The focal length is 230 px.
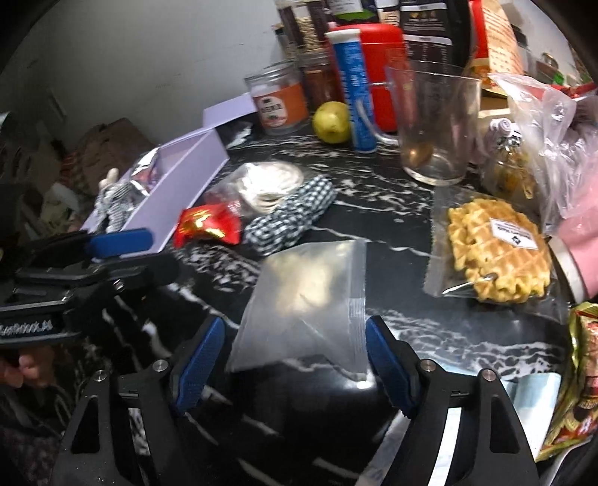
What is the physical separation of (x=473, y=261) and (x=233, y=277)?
0.178 meters

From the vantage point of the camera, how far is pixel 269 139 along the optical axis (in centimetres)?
33.8

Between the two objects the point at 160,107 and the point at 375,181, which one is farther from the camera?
the point at 160,107

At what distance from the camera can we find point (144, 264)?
10.2cm

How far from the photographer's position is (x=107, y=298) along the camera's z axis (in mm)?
80

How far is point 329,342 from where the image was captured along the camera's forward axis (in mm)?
132

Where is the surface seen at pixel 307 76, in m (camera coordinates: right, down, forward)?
(0.019, -0.273, 0.274)

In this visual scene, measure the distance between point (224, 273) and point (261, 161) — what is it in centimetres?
17.9

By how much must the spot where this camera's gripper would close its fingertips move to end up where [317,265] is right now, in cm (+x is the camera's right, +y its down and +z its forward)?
(1.5, -3.0, 3.0)

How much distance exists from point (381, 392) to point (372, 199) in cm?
15.7

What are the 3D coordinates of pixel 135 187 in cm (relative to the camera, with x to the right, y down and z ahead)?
(-28.0, -12.1, 32.3)

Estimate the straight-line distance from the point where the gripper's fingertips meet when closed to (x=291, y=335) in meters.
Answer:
0.019

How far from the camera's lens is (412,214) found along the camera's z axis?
172mm

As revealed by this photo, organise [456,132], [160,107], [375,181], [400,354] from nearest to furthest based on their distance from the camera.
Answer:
[400,354]
[456,132]
[375,181]
[160,107]

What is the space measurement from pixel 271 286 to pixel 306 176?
13.6cm

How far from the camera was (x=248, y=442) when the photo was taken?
0.344ft

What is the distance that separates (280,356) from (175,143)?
37.7cm

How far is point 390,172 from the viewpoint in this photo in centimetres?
21.0

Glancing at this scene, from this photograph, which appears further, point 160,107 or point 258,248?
point 160,107

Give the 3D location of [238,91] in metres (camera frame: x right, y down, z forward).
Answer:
(-0.159, -0.463, 0.513)

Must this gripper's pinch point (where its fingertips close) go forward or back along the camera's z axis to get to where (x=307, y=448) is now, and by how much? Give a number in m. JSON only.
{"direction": "back", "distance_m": 0.033}

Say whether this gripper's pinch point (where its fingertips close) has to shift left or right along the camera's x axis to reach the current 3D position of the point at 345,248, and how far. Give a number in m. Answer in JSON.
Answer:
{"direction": "right", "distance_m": 0.035}

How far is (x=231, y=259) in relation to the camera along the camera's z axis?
0.653 feet

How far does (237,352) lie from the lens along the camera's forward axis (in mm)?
145

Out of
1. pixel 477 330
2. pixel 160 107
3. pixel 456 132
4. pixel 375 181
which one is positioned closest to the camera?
pixel 477 330

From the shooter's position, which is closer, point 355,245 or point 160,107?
point 355,245
